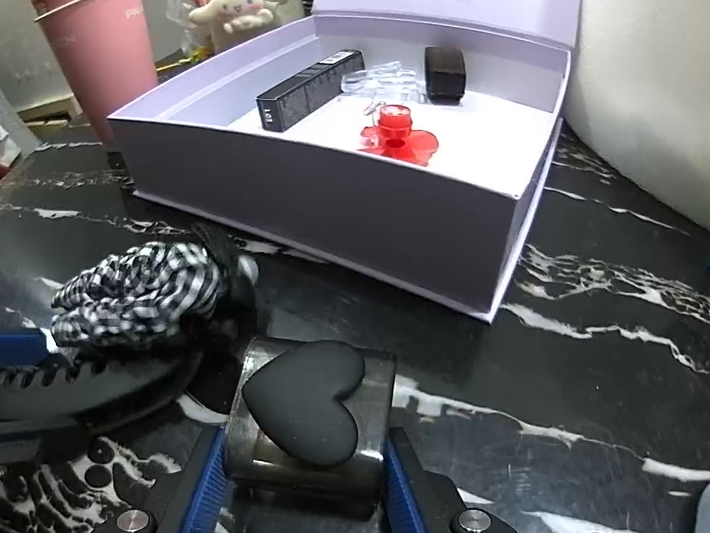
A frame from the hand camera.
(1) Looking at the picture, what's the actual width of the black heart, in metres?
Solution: 0.026 metres
